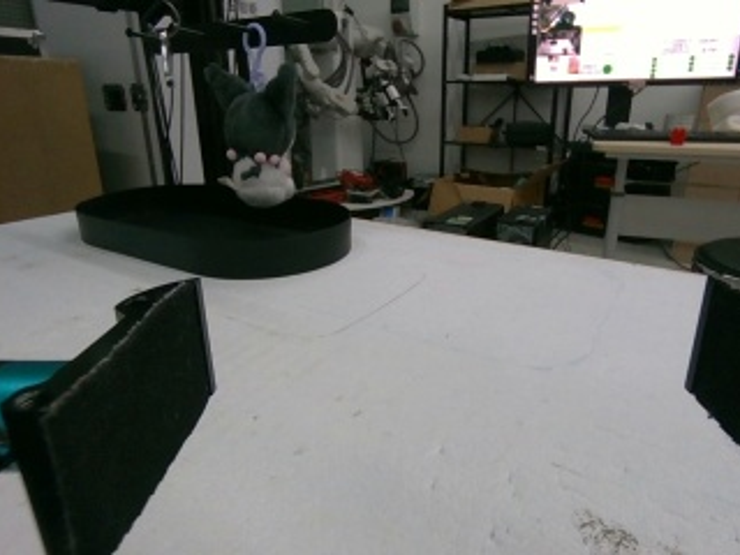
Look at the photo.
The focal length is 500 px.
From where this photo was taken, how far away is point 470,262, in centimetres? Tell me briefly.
The camera sees point 470,262 at a depth of 41.3 centimetres.
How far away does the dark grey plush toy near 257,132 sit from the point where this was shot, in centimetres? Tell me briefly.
The dark grey plush toy near 257,132 is at a depth of 45.4 centimetres.
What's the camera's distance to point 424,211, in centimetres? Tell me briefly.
The estimated depth of point 424,211 from the camera is 321.8 centimetres.
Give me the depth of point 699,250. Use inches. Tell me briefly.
Point 699,250 has a depth from the camera of 40.7 inches.
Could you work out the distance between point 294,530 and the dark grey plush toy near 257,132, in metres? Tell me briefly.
The 3D distance between point 294,530 and the dark grey plush toy near 257,132 comes to 0.365 metres.
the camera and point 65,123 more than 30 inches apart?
yes
